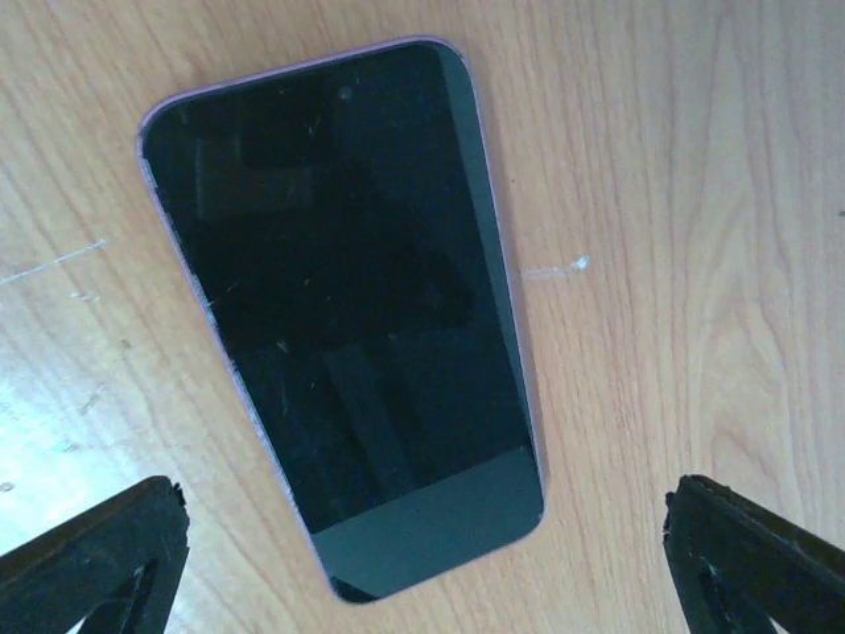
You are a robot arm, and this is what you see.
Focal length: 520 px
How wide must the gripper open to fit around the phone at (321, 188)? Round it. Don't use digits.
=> Seven centimetres
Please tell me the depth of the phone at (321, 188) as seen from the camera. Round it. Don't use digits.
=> Eleven centimetres
